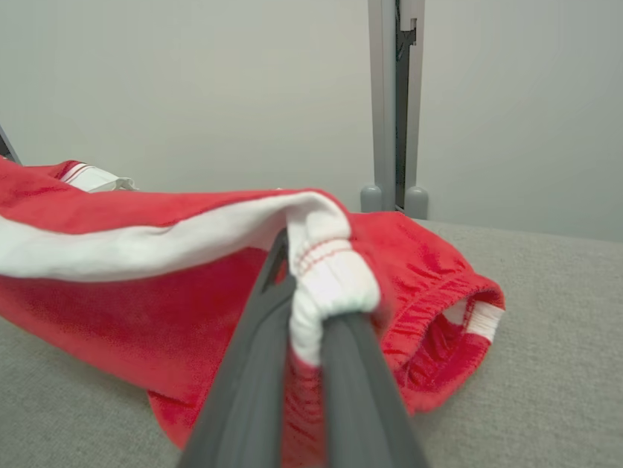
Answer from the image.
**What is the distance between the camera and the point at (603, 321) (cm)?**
Depth: 22.1 cm.

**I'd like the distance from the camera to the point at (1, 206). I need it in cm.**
The camera is 14.2 cm from the point at (1, 206).

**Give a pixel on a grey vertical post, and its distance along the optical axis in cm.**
(386, 80), 54.4 cm

